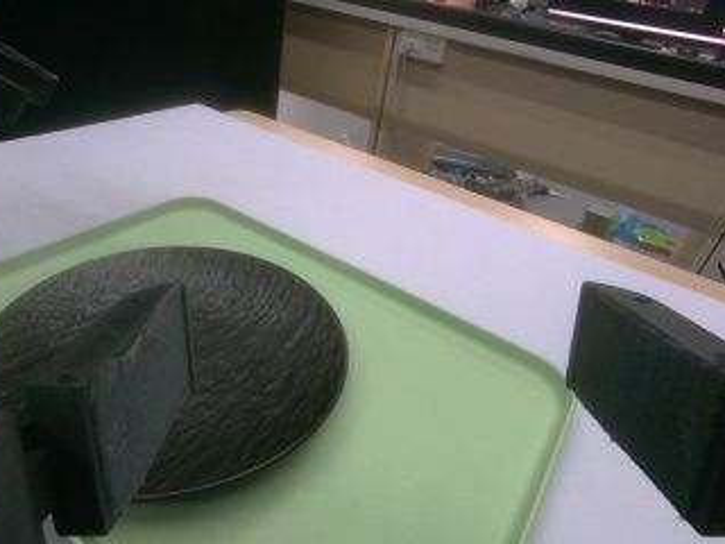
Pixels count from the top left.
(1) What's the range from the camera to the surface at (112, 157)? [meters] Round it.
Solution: 0.5
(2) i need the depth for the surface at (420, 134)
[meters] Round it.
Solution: 1.5
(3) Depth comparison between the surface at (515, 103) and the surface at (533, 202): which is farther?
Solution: surface at (533, 202)
